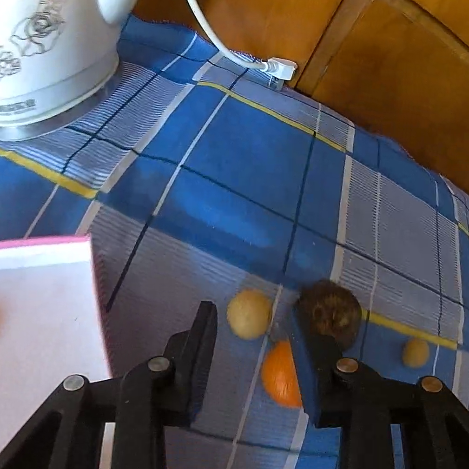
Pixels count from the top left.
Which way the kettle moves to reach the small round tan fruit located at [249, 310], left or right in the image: right.
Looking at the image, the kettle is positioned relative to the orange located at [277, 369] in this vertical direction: up.
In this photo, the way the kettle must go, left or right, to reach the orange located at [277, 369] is right.
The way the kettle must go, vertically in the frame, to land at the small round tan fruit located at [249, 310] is down.
